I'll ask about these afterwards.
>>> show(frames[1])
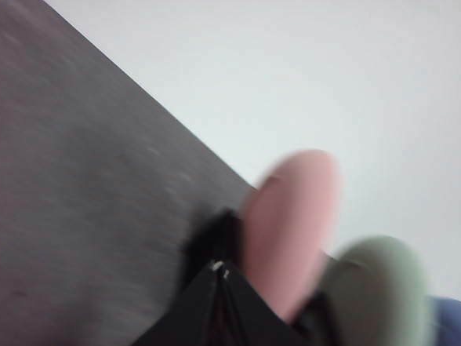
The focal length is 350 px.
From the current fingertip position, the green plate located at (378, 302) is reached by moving 0.154 m to the right, 0.156 m down and 0.183 m forward.
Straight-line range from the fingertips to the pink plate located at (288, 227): 0.164 m.
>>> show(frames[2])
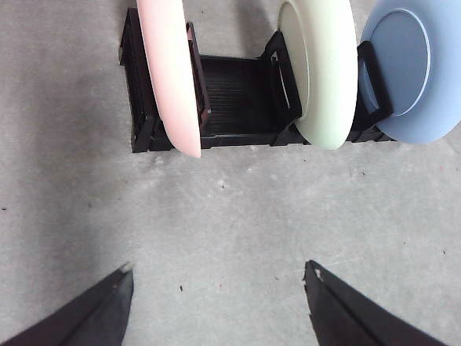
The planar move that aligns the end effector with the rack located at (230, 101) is 0.013 m to the right and 0.017 m up.
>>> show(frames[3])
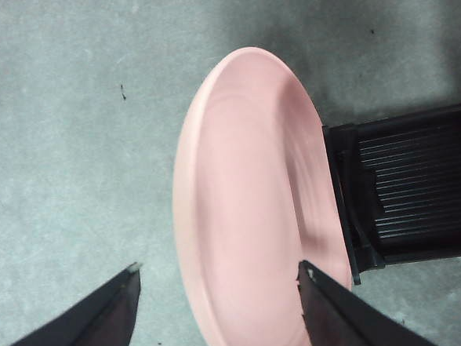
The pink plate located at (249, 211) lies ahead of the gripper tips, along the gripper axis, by 0.097 m.
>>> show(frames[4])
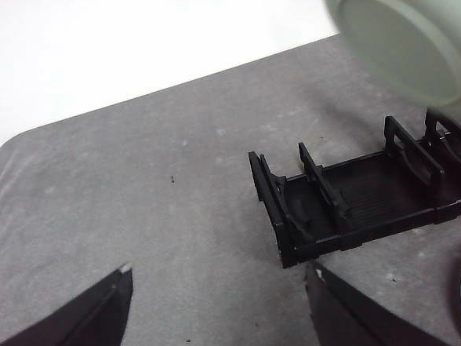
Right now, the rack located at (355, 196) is 0.356 m from the gripper tips.
